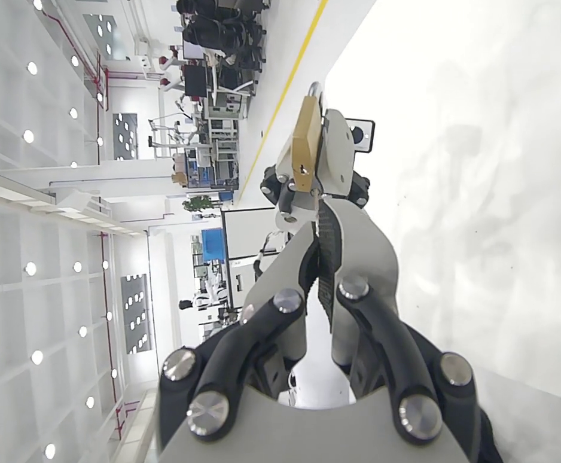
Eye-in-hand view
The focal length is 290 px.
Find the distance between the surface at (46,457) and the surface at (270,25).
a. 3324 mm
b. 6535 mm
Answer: b
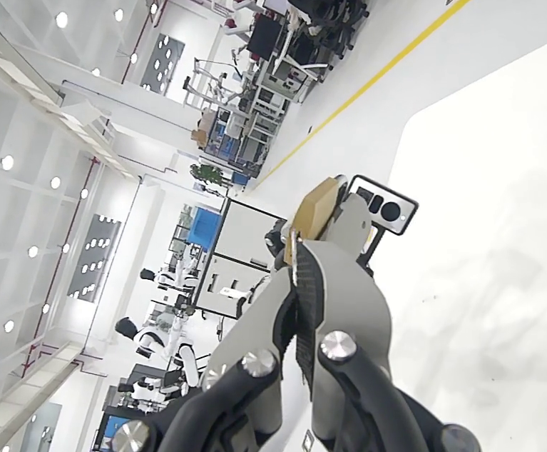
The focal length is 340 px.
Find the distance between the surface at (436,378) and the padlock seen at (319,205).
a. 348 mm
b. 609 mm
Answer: a
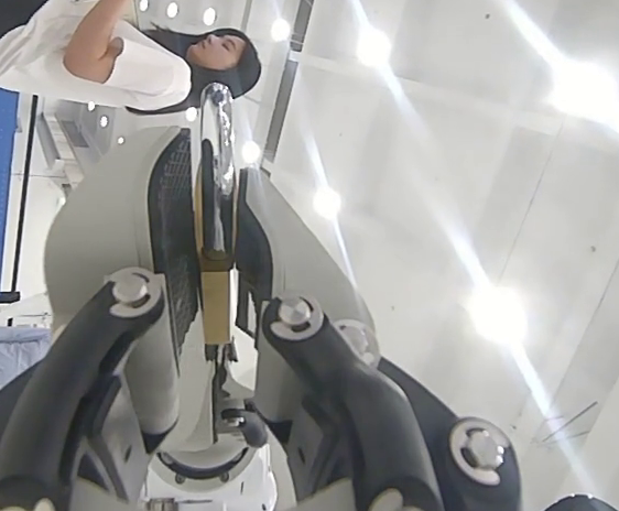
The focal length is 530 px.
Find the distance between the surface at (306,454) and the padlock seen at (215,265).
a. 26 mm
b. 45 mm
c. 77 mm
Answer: b
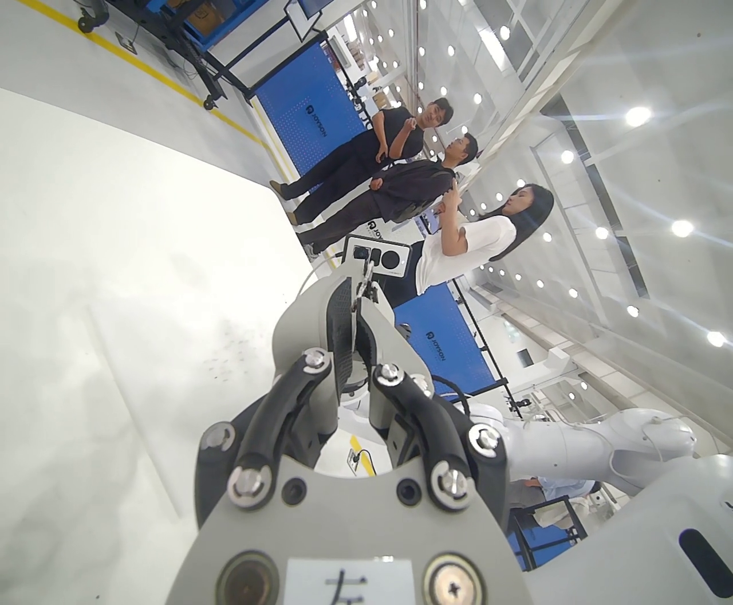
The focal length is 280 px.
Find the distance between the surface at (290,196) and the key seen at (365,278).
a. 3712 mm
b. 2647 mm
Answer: b
